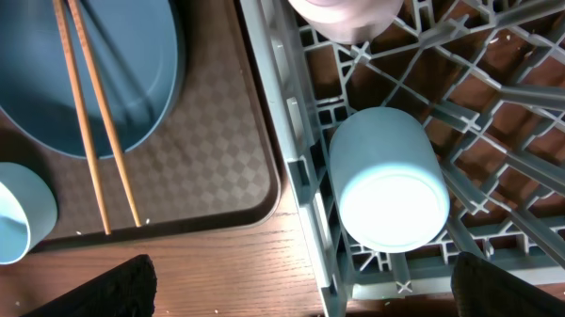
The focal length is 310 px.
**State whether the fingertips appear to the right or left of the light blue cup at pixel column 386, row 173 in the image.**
Left.

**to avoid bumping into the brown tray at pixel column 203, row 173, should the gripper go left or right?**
Right.

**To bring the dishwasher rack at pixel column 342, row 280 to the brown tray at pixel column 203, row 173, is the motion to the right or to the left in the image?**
Left.

